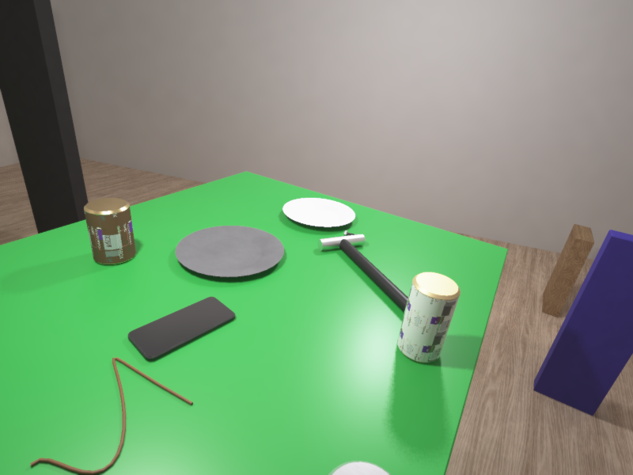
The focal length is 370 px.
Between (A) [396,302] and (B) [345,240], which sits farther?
(B) [345,240]

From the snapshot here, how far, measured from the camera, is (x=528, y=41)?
2.360 metres

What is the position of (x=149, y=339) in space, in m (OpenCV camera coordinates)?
(-0.237, 0.145, 0.529)

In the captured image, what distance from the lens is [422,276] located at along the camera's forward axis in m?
0.536

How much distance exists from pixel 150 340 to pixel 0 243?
231.5cm

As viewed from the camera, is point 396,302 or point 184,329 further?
point 396,302

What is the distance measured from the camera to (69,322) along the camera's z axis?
21.82 inches

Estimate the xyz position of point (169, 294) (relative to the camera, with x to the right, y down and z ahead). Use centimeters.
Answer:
(-25.3, 9.7, 63.9)

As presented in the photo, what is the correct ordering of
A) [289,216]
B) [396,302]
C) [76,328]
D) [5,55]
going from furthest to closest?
[5,55] → [289,216] → [396,302] → [76,328]

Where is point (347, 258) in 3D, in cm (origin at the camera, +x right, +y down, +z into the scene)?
(6.8, 4.6, 81.3)

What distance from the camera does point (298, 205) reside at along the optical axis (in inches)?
40.65

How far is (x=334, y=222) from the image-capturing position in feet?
3.174

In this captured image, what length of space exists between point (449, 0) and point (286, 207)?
7.235 feet

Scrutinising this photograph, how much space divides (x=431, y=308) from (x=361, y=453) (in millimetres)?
201

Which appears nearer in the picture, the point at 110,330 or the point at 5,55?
the point at 110,330

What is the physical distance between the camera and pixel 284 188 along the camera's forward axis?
3.878 feet

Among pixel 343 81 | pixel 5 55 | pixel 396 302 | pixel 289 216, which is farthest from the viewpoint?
pixel 343 81

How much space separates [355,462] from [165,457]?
199 mm

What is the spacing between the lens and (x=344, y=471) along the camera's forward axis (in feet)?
1.187

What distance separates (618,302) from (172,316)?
147.3cm

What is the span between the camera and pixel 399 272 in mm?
781

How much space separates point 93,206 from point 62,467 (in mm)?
436

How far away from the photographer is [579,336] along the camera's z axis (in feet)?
4.592
